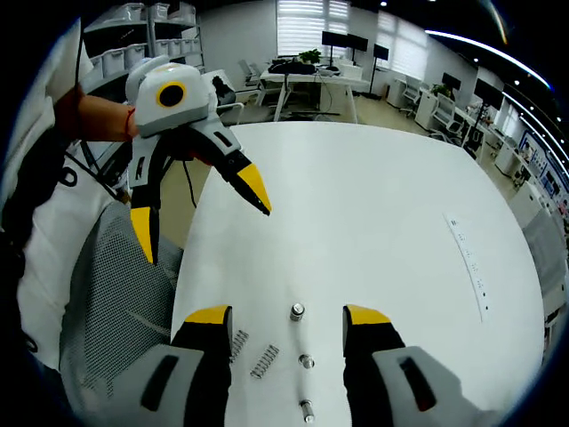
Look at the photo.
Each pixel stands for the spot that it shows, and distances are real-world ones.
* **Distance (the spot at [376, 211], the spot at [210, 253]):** 326 mm
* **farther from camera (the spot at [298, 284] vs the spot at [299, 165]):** The spot at [299, 165]
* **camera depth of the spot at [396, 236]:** 314 mm
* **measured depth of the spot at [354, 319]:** 84 mm
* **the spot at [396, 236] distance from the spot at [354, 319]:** 286 mm
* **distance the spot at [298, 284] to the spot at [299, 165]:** 291 mm
